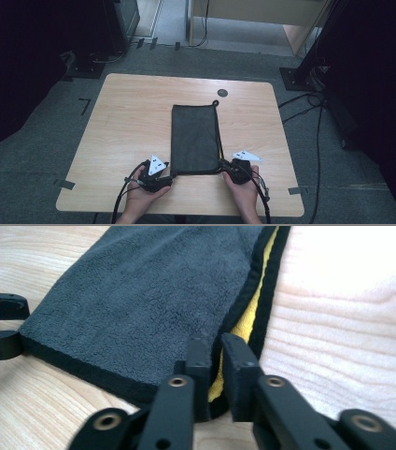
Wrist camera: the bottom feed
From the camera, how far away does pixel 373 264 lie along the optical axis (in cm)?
13.5

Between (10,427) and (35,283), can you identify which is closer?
(10,427)

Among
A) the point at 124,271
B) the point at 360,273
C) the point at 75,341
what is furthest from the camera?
the point at 124,271

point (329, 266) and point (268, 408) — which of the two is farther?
point (329, 266)

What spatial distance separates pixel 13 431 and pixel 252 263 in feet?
0.680

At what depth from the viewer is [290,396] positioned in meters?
0.063

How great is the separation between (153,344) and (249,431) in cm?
7.3

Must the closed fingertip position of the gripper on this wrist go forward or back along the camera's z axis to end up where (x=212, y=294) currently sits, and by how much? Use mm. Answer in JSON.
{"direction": "forward", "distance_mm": 22}

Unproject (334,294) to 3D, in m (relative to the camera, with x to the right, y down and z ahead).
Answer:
(0.090, -0.029, 0.132)

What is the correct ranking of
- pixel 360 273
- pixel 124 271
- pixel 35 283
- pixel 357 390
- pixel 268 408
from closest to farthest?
pixel 268 408 → pixel 357 390 → pixel 360 273 → pixel 124 271 → pixel 35 283

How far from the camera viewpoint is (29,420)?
0.144 metres

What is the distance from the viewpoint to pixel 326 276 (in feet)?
0.461

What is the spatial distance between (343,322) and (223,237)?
11.1 centimetres

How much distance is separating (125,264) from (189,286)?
7.8 cm

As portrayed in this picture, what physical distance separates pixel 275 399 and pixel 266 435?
0.042 feet

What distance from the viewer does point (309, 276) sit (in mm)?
144

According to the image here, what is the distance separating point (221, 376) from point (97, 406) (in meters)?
0.085

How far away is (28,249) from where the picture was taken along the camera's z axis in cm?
28.4

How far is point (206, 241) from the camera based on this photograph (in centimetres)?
17.2

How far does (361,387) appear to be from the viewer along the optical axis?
0.103m

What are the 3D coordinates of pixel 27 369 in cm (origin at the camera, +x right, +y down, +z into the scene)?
(-14.3, 2.6, 17.0)

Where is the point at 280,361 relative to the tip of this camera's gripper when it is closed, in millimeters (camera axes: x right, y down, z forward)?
(41, 5, 8)

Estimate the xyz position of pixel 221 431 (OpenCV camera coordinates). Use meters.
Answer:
(0.013, 0.050, 0.109)

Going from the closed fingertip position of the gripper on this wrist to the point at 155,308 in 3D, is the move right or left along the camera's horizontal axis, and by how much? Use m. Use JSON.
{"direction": "left", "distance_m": 0.039}

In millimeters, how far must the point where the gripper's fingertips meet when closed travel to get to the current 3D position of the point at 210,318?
23

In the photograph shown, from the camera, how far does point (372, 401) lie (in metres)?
0.099

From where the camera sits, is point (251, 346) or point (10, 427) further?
point (10, 427)
